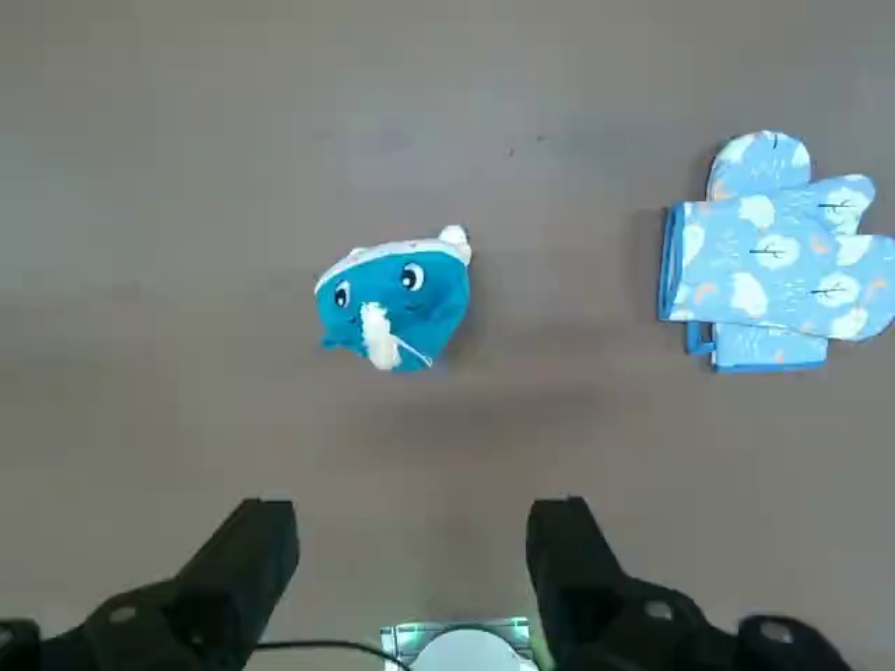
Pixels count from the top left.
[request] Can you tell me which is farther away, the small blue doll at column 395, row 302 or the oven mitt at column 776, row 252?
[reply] oven mitt
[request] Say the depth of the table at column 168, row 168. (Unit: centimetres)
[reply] 59.4
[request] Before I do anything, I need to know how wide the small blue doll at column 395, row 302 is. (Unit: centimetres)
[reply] 13.3
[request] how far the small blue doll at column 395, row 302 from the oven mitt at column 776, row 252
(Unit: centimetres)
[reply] 41.6
